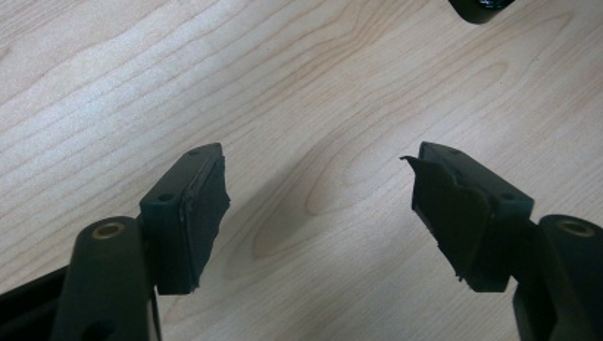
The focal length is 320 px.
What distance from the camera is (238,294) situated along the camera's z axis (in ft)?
0.46

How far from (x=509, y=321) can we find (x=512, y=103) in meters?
0.11

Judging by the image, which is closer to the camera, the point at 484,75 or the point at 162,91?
the point at 162,91

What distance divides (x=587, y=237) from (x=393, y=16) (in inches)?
5.07

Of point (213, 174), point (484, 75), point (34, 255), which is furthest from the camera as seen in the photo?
point (484, 75)

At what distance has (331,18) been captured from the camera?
0.498ft

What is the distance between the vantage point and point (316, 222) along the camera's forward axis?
0.481 ft

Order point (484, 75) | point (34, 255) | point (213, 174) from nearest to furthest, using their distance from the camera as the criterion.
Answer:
point (213, 174), point (34, 255), point (484, 75)

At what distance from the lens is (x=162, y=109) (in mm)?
139

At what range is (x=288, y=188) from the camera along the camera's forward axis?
145mm

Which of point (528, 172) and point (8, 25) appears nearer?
point (8, 25)

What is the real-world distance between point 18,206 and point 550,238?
0.585 ft

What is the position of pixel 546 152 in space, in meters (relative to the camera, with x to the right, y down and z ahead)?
(0.127, -0.010, 0.165)

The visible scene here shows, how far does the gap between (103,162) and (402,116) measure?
13.6cm

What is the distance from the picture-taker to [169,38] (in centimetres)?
14.1

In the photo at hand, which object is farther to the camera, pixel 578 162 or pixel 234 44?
pixel 578 162

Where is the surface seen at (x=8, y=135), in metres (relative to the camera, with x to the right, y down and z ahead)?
(-0.121, -0.014, 0.130)

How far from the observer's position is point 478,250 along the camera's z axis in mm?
73

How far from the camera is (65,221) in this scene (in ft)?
0.43

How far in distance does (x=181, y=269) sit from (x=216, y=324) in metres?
0.07

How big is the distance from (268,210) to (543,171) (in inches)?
5.60

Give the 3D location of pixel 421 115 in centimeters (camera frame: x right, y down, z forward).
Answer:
(5.8, -2.7, 15.6)

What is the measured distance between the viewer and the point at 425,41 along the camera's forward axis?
0.16 metres
